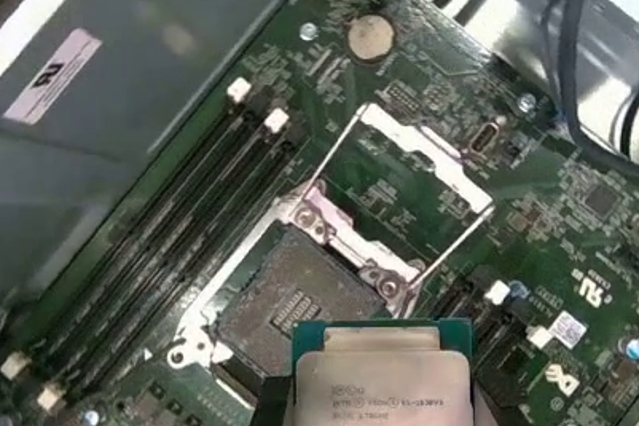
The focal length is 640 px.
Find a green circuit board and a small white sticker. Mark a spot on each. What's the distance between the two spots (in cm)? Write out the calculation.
Green circuit board: pixel (582, 249), depth ≈ 27.3 cm
Small white sticker: pixel (26, 110), depth ≈ 17.1 cm
Gap in the image plane ≈ 19.6 cm
Depth gap = 27.3 - 17.1 = 10.2 cm
Total distance = √(gap in the image plane² + depth gap²) = √(19.6² + 10.2²) = 22.1 cm
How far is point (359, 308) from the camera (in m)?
0.268
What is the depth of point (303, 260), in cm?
27.0
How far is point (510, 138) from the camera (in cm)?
27.6
